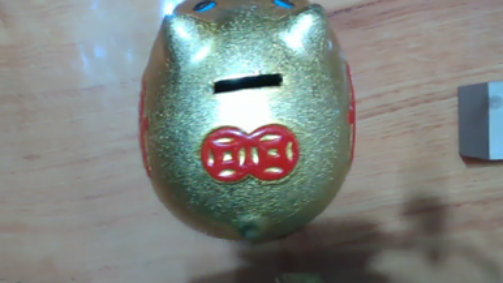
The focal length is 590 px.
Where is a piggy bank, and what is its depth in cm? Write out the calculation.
Pixel: (246, 116)
Edge pixels: (140, 106), (353, 106)
Apparent span = 353 − 140 = 213 px
True span ≈ 12.0 cm
Depth = focal length × true span / apparent span = 590 × 12.0 / 213 = 33.2 cm
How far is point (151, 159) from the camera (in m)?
0.333
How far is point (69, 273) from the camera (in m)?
0.435
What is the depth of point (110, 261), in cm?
43.4
